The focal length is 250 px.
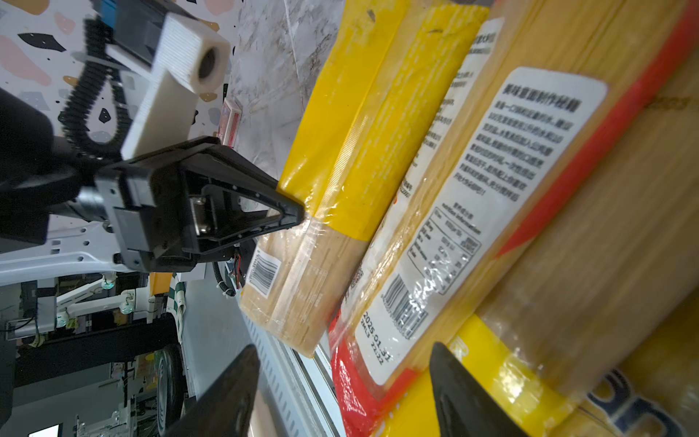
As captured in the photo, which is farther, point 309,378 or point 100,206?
point 309,378

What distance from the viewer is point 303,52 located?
30.8 cm

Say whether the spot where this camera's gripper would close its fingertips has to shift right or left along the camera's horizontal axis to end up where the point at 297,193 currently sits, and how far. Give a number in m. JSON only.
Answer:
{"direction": "left", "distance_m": 0.032}

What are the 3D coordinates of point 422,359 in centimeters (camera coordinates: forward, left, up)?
(13.2, -4.2, -7.3)

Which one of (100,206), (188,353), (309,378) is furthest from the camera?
(188,353)

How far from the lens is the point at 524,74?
0.327 feet

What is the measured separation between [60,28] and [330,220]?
24.43 inches

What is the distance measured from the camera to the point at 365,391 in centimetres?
15.2

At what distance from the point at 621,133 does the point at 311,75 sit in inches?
10.97

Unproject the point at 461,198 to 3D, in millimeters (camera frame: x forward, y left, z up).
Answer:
(115, -55, 8)

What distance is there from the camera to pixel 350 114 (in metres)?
0.15

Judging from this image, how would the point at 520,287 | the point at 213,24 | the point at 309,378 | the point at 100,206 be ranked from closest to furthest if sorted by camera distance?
the point at 520,287 → the point at 100,206 → the point at 309,378 → the point at 213,24

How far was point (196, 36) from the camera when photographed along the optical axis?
0.13 meters

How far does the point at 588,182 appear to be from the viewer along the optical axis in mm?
94

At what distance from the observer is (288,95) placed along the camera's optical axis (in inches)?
13.11

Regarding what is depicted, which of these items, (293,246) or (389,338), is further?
(293,246)

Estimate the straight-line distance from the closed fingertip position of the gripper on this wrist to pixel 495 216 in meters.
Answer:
0.08

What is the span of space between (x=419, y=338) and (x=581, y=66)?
0.415ft

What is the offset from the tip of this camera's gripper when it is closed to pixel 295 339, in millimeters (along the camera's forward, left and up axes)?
(106, 39, -44)

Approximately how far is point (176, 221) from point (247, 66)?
1.287 ft

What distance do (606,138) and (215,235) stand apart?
0.693 feet

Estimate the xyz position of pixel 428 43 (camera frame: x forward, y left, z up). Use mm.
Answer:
(135, -47, 89)

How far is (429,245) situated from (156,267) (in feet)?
0.58

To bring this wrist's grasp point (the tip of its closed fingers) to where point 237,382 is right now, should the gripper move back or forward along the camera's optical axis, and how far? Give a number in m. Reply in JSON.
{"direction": "back", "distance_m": 0.019}

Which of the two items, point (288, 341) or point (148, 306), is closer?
point (288, 341)

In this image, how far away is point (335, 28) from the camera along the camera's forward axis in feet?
0.86

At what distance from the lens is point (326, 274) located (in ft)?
0.59
